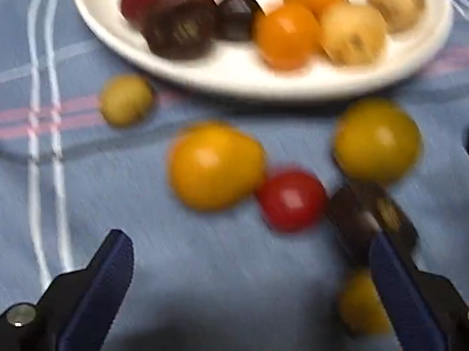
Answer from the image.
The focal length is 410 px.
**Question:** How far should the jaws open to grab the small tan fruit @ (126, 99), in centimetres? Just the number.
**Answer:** 2.9

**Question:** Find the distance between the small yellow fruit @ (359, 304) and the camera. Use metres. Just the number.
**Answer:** 0.137

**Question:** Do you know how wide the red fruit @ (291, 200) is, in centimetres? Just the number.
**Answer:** 2.7

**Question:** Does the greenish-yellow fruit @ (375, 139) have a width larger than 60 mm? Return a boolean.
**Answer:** False

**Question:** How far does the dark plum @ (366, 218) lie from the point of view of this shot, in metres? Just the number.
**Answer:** 0.139

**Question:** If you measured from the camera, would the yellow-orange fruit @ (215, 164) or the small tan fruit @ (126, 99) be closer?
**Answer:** yellow-orange fruit

